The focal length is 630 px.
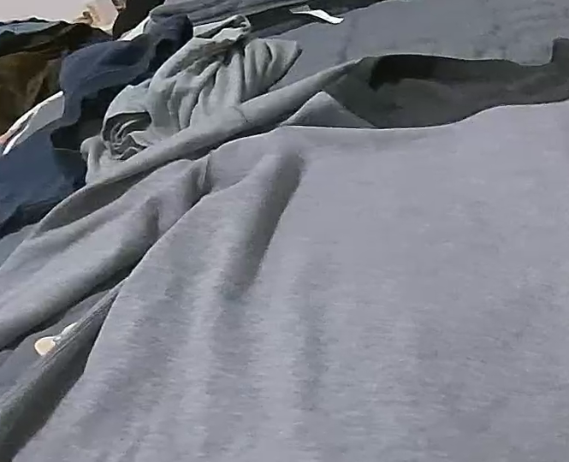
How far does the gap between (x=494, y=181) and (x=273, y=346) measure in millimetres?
178

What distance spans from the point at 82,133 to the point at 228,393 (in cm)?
40.4

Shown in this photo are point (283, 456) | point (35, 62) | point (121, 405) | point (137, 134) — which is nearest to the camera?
point (283, 456)

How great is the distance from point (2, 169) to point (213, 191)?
1.468 ft

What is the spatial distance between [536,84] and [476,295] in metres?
0.253

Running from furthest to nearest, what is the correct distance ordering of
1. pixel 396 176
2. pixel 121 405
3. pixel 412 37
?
pixel 412 37, pixel 396 176, pixel 121 405

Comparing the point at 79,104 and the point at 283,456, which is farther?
the point at 79,104

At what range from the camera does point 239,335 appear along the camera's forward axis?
340mm

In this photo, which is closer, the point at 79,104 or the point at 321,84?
the point at 321,84

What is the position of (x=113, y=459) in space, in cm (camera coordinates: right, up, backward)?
(-8.5, -11.4, -29.4)

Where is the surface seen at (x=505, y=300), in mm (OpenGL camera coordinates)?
(109, -30, -298)

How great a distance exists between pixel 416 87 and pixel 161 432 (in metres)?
0.366

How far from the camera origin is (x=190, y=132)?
0.547 m

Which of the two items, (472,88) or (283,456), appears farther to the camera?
(472,88)

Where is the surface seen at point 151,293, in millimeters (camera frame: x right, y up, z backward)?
(-79, -37, -374)

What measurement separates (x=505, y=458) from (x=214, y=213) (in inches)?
10.03

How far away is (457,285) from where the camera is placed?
1.041 ft

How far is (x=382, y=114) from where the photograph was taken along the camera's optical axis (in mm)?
513

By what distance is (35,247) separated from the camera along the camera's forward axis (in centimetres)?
51.0

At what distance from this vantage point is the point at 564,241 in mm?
319

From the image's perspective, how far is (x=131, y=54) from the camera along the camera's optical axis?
65.3cm

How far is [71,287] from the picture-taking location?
0.452m

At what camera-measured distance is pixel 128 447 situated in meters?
0.298
